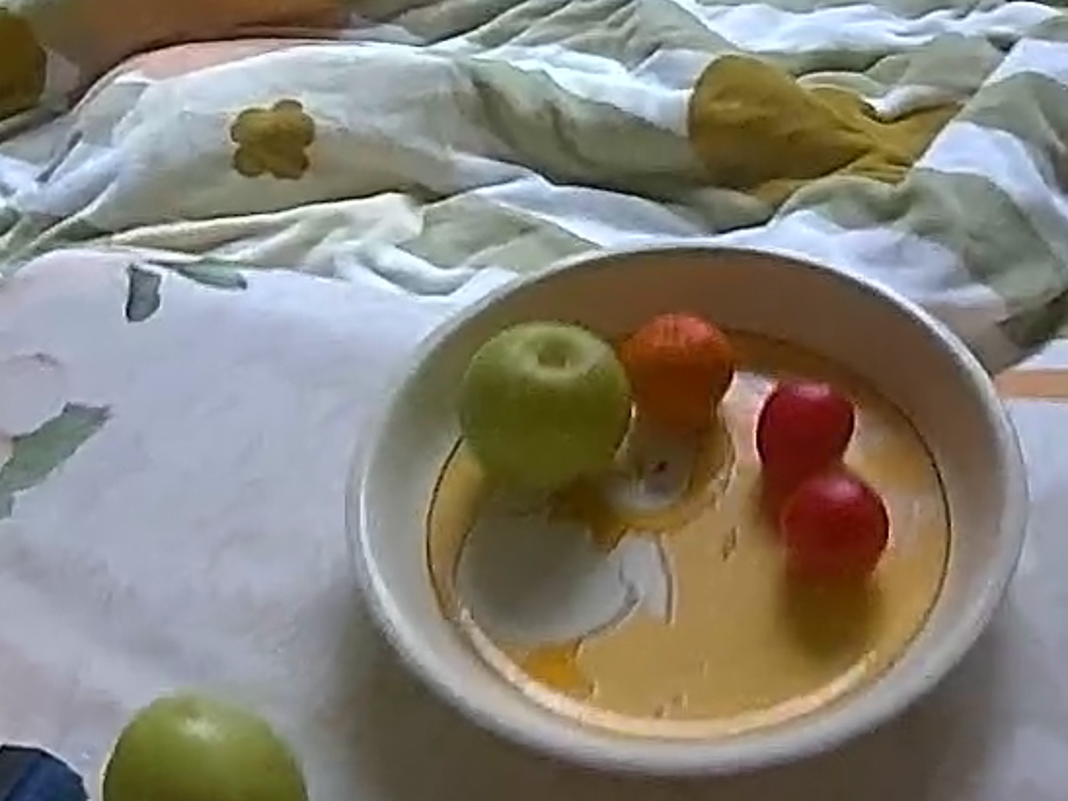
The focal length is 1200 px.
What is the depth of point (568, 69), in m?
0.844
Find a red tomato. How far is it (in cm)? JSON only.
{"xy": [827, 521], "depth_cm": 33.7}
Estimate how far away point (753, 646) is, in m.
0.337
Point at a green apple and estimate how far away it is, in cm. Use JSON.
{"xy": [544, 406], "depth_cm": 35.1}
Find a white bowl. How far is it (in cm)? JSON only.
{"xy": [827, 310], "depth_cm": 40.3}
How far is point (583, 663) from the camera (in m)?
0.339
